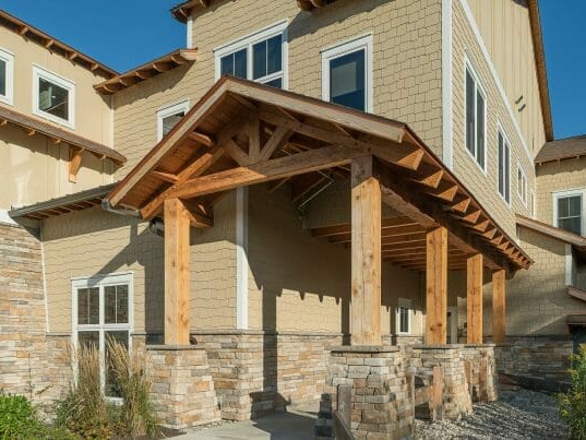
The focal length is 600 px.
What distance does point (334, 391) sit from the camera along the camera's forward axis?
23.6 ft

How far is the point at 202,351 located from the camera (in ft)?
30.9

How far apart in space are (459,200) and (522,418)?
12.5ft

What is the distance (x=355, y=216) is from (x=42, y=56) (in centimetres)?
1047

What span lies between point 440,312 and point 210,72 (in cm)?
760

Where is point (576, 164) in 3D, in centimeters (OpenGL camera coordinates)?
(960, 188, -2040)

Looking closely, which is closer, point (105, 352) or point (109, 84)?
point (105, 352)

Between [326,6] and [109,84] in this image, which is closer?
[326,6]

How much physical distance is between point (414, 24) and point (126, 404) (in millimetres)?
7908

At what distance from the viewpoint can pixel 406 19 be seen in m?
10.9

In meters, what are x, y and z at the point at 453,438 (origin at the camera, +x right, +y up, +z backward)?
(2.14, -2.91, -8.04)

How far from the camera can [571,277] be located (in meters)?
15.8

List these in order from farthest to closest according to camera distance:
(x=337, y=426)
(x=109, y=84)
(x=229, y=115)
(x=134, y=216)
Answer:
(x=109, y=84) → (x=134, y=216) → (x=229, y=115) → (x=337, y=426)

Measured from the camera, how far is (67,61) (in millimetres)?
15044

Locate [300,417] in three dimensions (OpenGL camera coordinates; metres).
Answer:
(0.12, -3.19, -9.75)

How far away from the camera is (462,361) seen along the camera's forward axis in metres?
10.4

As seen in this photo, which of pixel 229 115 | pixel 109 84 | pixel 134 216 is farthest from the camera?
pixel 109 84

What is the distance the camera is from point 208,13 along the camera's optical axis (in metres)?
14.1

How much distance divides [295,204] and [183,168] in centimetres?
282

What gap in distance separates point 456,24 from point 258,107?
455 centimetres

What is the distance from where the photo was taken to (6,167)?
12873mm

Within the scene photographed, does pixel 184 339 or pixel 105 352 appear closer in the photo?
pixel 184 339

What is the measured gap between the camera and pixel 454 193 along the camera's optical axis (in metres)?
8.89
